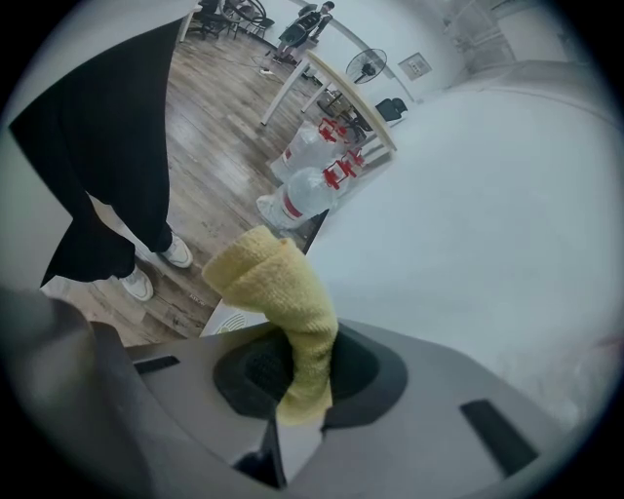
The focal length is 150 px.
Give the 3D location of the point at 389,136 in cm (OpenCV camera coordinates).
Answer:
(53.8, -76.9, 84.0)

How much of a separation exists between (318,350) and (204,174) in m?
1.02

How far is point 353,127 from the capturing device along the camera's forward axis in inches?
84.87

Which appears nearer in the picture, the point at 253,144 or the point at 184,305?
the point at 184,305

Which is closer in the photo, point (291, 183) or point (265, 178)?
point (291, 183)

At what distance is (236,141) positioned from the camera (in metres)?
0.88

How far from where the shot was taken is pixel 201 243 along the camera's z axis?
644 mm

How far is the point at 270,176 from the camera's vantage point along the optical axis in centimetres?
100.9

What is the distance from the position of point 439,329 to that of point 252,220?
3.124ft

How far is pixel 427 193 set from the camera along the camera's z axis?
1.705 feet

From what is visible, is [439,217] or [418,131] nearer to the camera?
[439,217]

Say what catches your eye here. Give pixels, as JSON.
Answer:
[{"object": "folded yellow cloth", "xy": [283, 283]}]

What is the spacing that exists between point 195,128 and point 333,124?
0.97m

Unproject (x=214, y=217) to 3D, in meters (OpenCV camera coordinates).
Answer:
(-0.541, -0.150, 0.709)

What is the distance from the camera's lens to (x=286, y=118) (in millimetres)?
1295

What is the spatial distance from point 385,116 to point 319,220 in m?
2.15

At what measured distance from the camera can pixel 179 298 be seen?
0.52 metres

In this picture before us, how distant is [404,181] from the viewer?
70.3 centimetres
